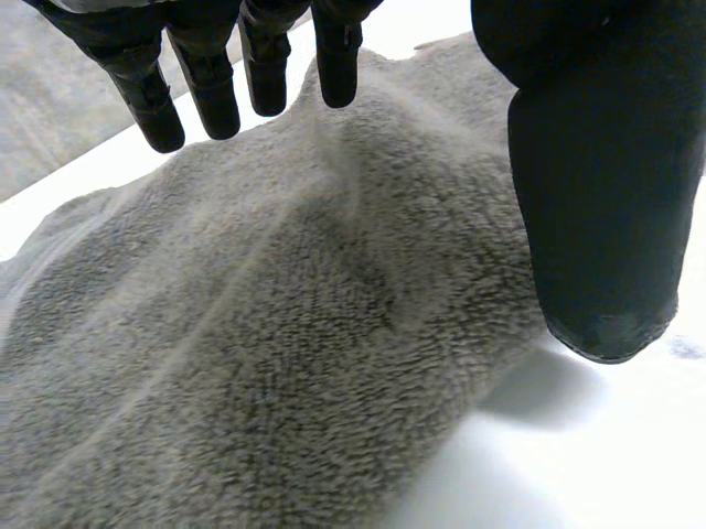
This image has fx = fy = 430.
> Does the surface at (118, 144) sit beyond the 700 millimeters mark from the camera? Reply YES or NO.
NO
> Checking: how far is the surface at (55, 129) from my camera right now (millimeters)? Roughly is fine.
557 millimeters
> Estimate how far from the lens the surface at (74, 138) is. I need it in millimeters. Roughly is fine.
574 millimeters
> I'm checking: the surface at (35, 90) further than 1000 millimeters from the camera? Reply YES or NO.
NO
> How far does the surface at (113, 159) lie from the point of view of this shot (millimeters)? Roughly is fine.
523 millimeters
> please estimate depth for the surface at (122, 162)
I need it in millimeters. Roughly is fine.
502 millimeters
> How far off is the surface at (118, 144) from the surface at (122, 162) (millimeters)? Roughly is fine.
80 millimeters
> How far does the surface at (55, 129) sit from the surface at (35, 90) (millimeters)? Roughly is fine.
47 millimeters
